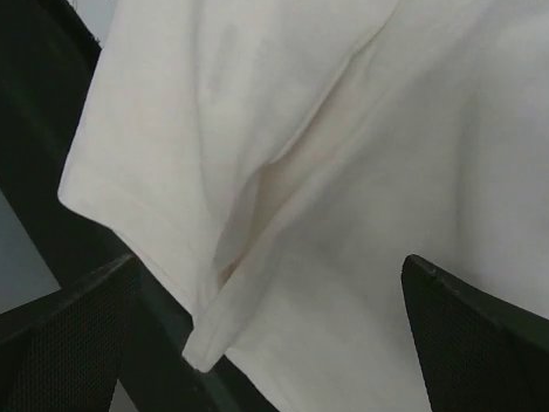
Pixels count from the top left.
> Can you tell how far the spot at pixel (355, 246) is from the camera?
Around 6.7 inches.
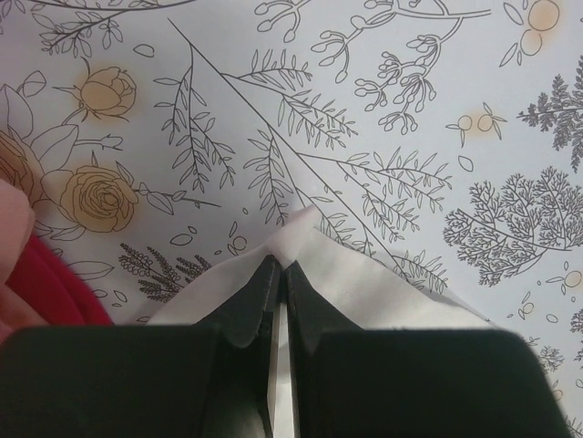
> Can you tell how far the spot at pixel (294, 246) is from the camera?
Around 5.7 inches.
